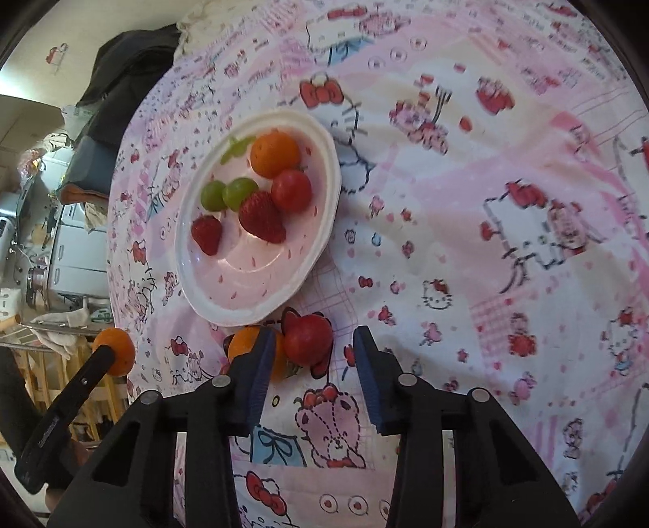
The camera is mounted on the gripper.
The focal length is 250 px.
Query: Answer true or false: the round orange tangerine at pixel (116, 338) is to the left of the red fruit at pixel (260, 217). Return JSON.
Result: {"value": "true"}
Query: Turn the picture a quarter turn counterclockwise: would the red fruit at pixel (260, 217) be below or above the round orange tangerine at pixel (116, 338)? Return JSON.
Result: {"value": "above"}
